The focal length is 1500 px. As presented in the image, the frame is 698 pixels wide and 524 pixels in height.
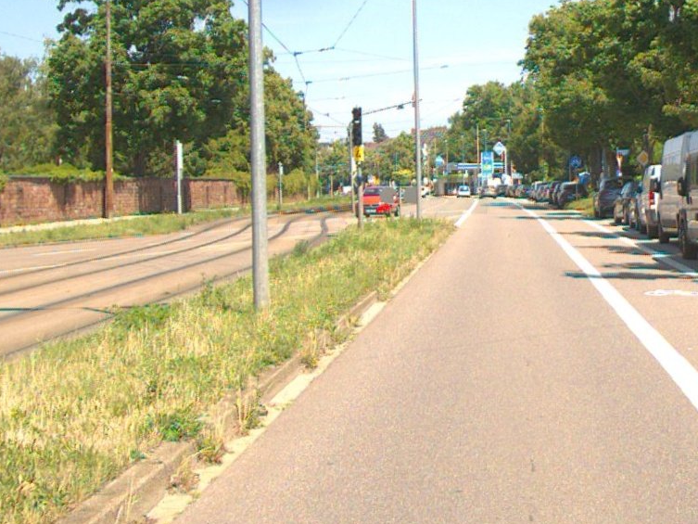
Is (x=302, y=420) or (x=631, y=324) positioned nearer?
(x=302, y=420)

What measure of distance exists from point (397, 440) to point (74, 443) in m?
2.08

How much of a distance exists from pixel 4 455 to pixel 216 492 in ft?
3.64

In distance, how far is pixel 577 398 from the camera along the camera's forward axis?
10867 mm

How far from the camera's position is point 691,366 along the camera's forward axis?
1260 centimetres

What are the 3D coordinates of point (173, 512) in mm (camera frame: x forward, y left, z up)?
(7368, 823, -1133)

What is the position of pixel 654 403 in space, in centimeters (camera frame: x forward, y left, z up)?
(1052, -217, -96)

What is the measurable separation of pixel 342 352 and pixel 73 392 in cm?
446

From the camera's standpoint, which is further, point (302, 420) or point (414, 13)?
point (414, 13)

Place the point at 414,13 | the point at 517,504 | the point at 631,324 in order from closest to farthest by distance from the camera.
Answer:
the point at 517,504, the point at 631,324, the point at 414,13

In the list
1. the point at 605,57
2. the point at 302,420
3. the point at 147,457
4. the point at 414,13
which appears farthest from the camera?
the point at 605,57

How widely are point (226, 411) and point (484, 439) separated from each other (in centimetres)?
157

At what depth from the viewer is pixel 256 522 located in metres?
7.16

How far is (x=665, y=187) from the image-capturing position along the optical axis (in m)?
35.5

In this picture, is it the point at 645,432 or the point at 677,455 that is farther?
the point at 645,432

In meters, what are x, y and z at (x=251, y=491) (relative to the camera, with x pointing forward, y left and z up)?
(7.86, 0.49, -1.12)

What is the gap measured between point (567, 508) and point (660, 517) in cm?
46

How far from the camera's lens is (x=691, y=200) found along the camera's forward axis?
93.2 feet

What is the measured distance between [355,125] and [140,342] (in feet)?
106

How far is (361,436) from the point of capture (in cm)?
946

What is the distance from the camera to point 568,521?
6.85 metres

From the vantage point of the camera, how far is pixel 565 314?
17725 mm

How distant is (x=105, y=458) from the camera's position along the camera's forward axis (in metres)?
7.58
